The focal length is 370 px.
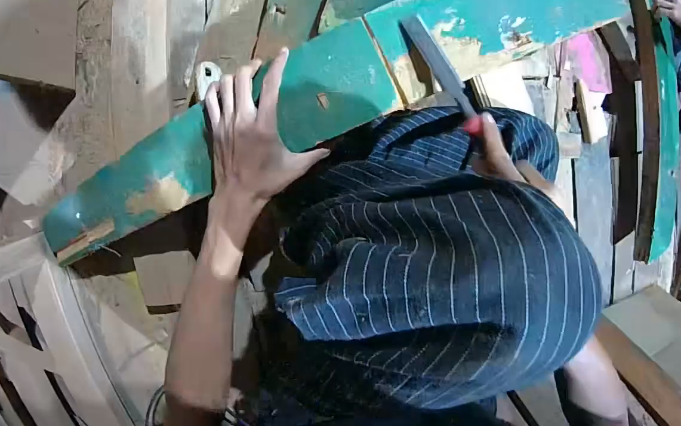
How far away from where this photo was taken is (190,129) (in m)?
0.388

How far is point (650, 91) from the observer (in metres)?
0.564

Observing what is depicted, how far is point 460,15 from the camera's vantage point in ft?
0.990

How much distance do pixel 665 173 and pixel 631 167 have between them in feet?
0.450

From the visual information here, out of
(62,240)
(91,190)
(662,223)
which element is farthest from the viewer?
(662,223)

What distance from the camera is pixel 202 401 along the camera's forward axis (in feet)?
1.041

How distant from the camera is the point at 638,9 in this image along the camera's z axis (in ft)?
1.732

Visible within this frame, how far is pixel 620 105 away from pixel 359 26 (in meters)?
0.787

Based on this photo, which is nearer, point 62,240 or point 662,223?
point 62,240

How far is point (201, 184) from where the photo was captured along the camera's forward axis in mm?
404

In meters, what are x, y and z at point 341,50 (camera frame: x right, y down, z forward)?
(0.000, -0.158, 0.333)

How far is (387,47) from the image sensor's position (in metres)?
0.324

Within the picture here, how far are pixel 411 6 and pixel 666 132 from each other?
693mm

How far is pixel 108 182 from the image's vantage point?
1.399 ft

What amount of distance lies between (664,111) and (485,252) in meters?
0.780

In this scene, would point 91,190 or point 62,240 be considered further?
point 62,240

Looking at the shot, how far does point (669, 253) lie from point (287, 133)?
1112 millimetres

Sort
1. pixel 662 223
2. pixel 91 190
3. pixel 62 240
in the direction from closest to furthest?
pixel 91 190, pixel 62 240, pixel 662 223

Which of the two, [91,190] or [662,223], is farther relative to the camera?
[662,223]

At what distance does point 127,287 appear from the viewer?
1.948 ft

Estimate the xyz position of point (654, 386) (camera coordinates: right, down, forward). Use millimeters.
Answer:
(561, 353, 432)

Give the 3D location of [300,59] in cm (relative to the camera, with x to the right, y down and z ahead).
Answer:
(-4.2, -15.3, 34.5)

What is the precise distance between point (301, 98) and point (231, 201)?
12.4 cm
